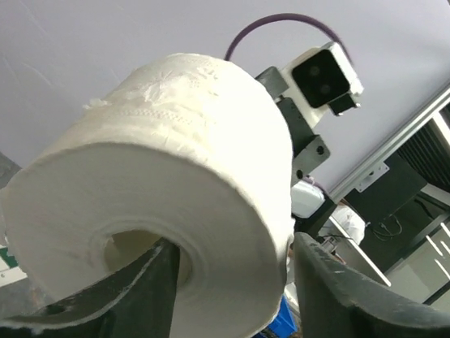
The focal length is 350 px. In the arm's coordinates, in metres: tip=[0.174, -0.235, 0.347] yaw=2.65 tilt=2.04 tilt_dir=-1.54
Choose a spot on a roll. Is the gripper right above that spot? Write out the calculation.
Roll: pixel (159, 186)
Spot straight below the gripper: (202, 272)
Offset right in the picture ≈ -0.037 m
Offset up in the picture ≈ -0.019 m (measured parallel to the ground, though from here the point appears above the landing spot)
Picture right, in the arm's axes = (cos(yaw), sin(yaw)) = (cos(2.65), sin(2.65)) = (-0.882, 0.472)
Picture up, in the arm's axes = (-sin(yaw), cos(yaw)) = (-0.472, -0.882)
Move = offset right · picture right + offset up · picture up = -0.037 · (-0.882, 0.472) + (-0.019) · (-0.472, -0.882) = (0.042, -0.001) m
New position = tip + move = (0.174, -0.235) + (0.042, -0.001) = (0.216, -0.236) m
Length of the move = √(0.042² + (-0.001)²) = 0.042 m
Lined up (within 0.02 m)? 0.042 ≥ 0.02, so no
